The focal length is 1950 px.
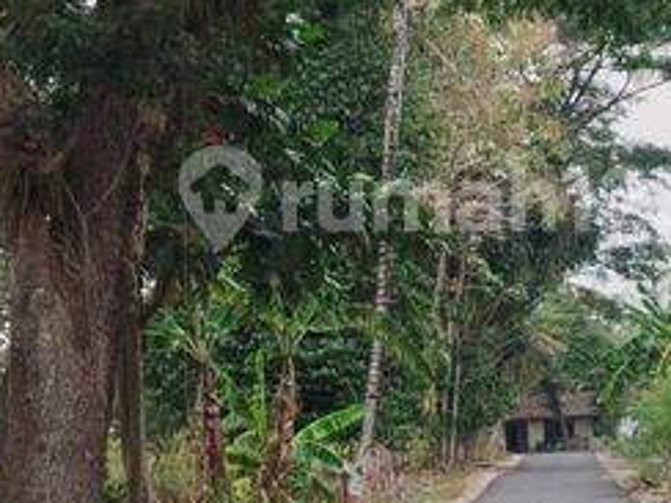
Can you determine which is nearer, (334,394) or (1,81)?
(1,81)

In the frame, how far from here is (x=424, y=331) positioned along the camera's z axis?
31281 millimetres

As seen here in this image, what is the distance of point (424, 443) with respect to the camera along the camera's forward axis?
4929 centimetres

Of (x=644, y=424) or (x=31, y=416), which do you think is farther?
(x=644, y=424)

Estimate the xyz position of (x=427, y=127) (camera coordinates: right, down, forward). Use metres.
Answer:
(1.72, -2.31, 36.38)

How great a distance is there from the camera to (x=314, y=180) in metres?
18.0

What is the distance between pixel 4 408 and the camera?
14113 millimetres

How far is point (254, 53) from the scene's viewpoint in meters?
14.8

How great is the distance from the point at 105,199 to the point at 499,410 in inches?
1815

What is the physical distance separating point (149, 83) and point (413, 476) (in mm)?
34935

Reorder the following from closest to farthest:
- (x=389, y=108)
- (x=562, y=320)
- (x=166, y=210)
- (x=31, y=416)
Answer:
(x=31, y=416) → (x=166, y=210) → (x=389, y=108) → (x=562, y=320)

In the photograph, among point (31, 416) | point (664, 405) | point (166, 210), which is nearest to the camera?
point (31, 416)

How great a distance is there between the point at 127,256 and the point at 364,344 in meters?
22.1

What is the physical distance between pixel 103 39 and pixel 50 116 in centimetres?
139

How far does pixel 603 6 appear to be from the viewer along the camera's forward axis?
58.7 ft

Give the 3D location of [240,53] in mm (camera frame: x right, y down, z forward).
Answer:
(-688, -1439, 14187)

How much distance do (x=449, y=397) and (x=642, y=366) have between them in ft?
21.4

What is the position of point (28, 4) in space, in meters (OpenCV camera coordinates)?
(-2.38, -1.93, 15.28)

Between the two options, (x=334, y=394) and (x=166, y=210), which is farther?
(x=334, y=394)

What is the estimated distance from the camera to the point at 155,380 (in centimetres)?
2922

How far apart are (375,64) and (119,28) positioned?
2361cm

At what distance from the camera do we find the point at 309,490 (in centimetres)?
2936

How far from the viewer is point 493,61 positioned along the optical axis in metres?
39.4
